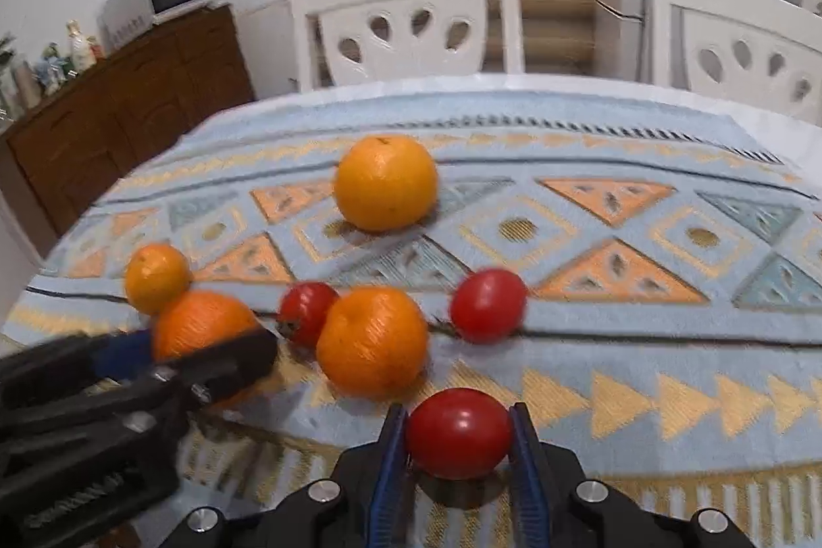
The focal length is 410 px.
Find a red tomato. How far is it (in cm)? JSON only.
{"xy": [460, 431], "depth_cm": 10.6}
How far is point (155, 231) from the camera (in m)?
0.260
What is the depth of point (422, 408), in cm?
11.4
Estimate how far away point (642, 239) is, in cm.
18.9
